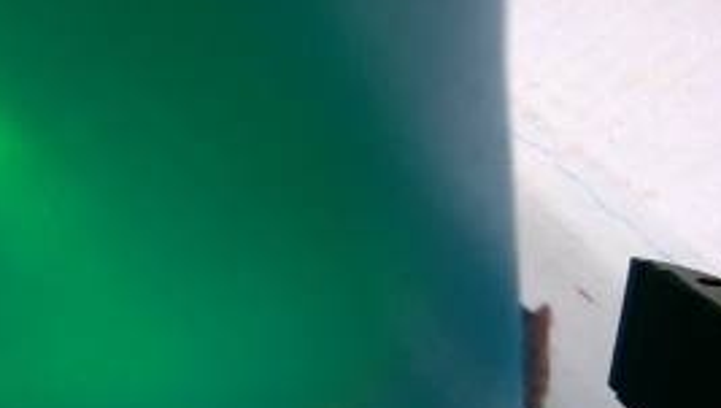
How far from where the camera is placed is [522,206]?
19.7 cm

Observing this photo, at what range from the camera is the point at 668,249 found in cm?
17.6

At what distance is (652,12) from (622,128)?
66mm

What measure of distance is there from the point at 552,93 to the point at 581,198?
0.171 ft

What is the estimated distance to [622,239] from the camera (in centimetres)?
18.1

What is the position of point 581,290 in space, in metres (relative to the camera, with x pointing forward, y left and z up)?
(0.172, -0.062, -0.025)

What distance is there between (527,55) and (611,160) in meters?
0.065

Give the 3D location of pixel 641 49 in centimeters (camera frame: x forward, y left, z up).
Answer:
(23.4, -10.2, 5.6)

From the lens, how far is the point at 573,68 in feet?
0.770

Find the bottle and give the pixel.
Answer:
[95,222]

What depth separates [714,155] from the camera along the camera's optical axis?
7.68 inches

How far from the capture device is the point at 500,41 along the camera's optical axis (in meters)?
0.248

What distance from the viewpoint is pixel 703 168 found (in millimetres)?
192

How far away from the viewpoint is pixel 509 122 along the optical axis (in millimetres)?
224

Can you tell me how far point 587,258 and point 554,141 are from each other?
49mm
